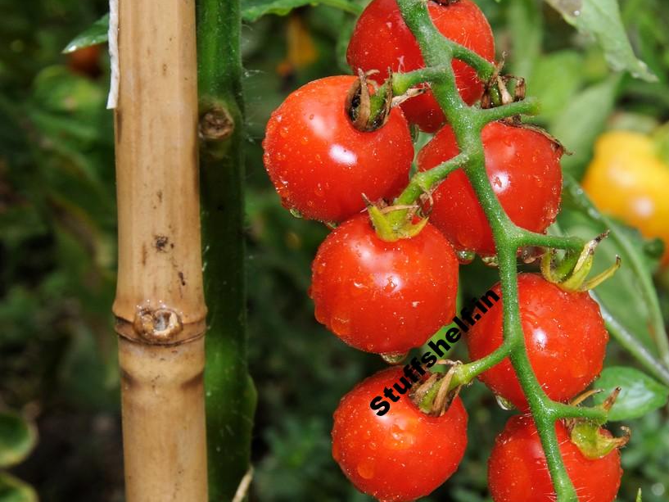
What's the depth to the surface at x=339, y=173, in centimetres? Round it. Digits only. 34
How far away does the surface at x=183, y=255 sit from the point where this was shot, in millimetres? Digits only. 382
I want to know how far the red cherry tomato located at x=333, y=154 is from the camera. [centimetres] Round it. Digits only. 34
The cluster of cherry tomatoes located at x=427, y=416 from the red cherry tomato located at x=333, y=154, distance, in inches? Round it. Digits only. 2
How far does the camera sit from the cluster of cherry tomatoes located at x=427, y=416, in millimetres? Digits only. 350
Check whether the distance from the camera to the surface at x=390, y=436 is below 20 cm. No
